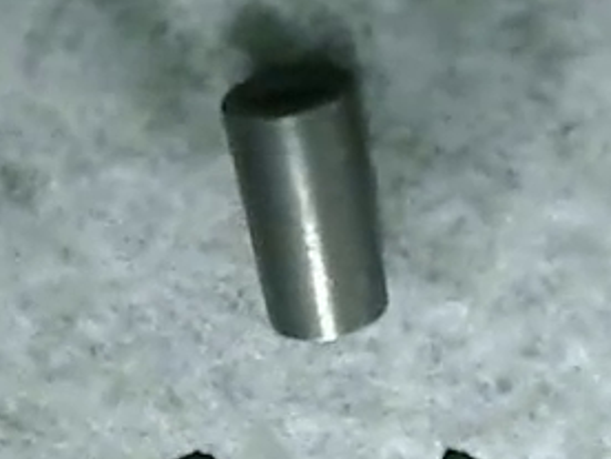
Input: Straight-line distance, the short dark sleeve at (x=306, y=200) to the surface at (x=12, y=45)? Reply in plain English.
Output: About 5.0 cm.
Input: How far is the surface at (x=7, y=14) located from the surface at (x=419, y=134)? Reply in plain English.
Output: About 6.0 cm apart.
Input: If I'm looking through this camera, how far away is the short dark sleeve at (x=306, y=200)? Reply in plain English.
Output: Its depth is about 13.1 cm.
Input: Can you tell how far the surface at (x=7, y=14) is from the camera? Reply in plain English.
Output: Estimated at 14.3 cm.
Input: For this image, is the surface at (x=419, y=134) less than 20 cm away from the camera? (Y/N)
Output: Y
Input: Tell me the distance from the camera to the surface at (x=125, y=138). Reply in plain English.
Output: The depth is 14.8 cm.
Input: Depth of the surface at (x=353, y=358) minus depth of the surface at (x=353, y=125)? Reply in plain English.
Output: By about 2.7 cm.
